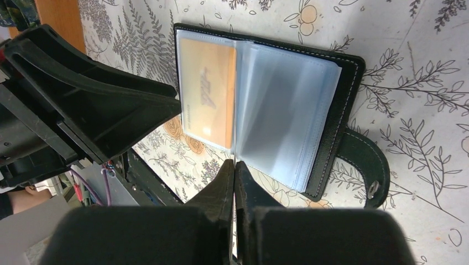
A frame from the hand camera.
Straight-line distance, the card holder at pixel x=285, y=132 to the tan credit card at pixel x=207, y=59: 8.4 centimeters.
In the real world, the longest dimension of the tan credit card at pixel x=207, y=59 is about 8.9 centimeters.
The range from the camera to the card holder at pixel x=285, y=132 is 16.8 centimeters.
